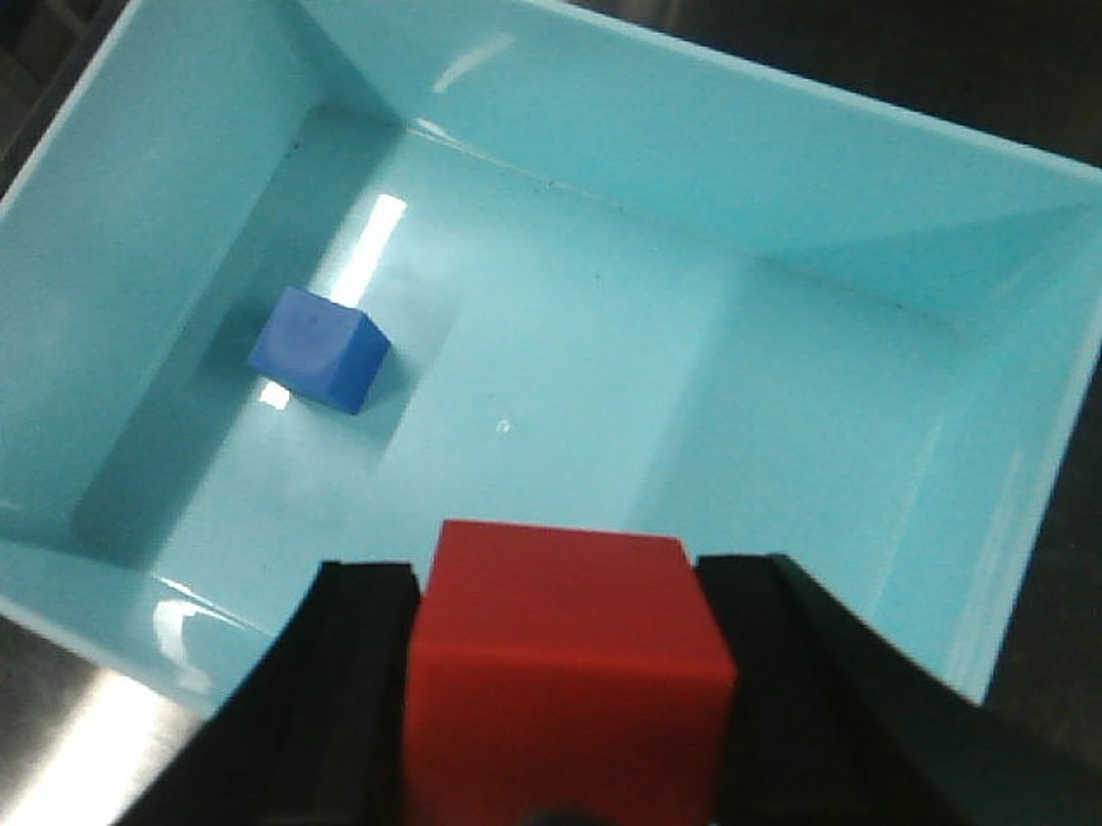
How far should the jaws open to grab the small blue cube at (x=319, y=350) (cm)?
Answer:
4.7 centimetres
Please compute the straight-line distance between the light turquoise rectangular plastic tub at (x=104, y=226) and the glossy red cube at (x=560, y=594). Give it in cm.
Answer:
27.9 centimetres
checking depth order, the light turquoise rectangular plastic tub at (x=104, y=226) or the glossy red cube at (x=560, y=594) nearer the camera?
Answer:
The glossy red cube
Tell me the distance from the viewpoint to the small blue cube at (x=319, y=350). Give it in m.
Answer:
0.322 metres
